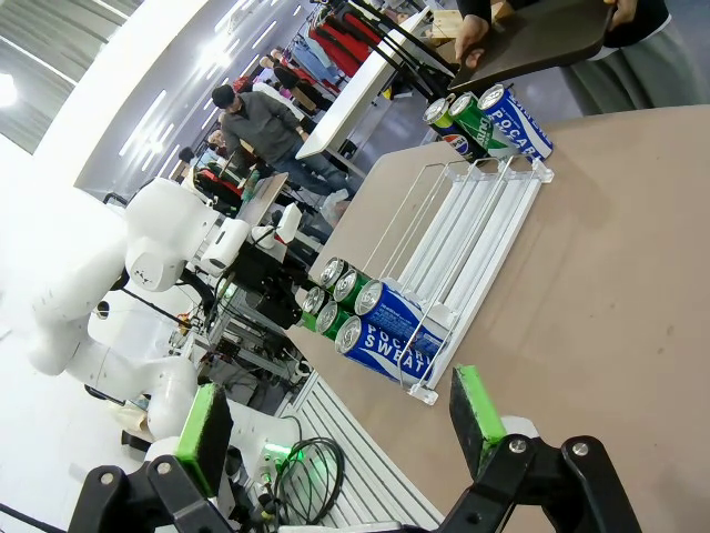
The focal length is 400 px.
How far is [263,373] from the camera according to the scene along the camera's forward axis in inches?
128.93

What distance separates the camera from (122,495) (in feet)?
0.282

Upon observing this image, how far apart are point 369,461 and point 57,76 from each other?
428.5 cm

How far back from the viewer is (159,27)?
3.160 meters

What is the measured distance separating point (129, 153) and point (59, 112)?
1.124 metres

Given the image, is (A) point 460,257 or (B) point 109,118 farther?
(B) point 109,118

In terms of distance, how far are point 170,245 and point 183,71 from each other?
4327 millimetres

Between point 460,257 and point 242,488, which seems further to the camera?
point 242,488

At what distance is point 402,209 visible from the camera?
2.880ft

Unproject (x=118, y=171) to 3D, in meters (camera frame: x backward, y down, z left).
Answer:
(-4.040, -1.211, 2.773)

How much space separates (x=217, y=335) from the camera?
2.584 meters

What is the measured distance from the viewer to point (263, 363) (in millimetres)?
2699

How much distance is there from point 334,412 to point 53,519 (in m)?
3.147

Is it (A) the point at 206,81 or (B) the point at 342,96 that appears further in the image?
(A) the point at 206,81

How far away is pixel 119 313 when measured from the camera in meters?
2.470

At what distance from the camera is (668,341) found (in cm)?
29.3

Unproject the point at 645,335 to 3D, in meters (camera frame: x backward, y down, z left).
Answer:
(-0.318, 0.059, -0.281)

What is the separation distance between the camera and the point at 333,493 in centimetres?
77.4

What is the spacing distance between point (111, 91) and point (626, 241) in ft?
14.005

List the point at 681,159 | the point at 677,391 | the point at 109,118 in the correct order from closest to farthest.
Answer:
1. the point at 677,391
2. the point at 681,159
3. the point at 109,118

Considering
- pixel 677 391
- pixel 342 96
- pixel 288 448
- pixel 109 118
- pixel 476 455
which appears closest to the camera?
pixel 476 455

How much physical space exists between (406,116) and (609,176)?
3.902 meters

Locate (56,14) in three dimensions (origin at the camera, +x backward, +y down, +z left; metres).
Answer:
(-2.539, -2.573, 2.964)
